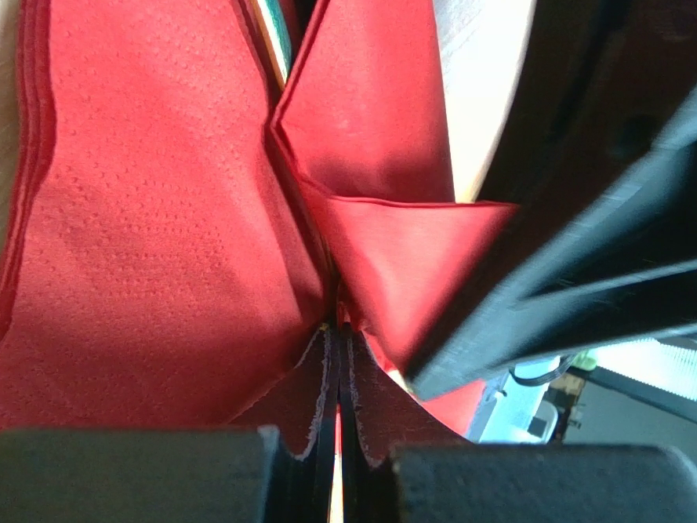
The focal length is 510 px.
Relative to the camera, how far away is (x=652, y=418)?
12.853ft

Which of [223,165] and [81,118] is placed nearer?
[81,118]

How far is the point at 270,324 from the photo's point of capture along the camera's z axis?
0.112 meters

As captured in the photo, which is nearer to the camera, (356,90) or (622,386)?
(356,90)

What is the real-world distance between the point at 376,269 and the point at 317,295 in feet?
0.067

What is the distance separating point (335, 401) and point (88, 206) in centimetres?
5.3

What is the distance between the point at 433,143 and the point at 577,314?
0.202 feet

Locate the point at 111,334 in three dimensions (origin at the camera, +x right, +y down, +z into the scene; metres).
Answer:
(-0.039, 0.012, 0.083)

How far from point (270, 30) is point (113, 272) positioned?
5.0 cm

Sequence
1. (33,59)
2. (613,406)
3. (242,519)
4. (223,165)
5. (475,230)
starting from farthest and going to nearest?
(613,406), (475,230), (223,165), (33,59), (242,519)

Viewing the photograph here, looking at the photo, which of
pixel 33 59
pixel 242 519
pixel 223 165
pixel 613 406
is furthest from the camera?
pixel 613 406

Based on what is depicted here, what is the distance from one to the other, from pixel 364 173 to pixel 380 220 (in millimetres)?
14

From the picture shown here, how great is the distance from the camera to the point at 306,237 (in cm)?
11.6

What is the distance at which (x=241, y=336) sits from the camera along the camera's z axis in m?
0.107

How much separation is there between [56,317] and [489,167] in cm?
9.6

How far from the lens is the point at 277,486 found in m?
0.037

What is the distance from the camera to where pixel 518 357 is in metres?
0.136

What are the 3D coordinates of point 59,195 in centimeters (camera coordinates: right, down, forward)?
(-4.0, -0.9, 7.0)

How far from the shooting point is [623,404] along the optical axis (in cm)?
402.4

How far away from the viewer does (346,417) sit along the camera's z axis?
0.265 feet

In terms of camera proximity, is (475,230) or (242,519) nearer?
(242,519)

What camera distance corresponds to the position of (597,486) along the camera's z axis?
0.031 m

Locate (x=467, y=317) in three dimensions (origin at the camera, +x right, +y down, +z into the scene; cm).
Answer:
(2.8, 1.3, 11.9)
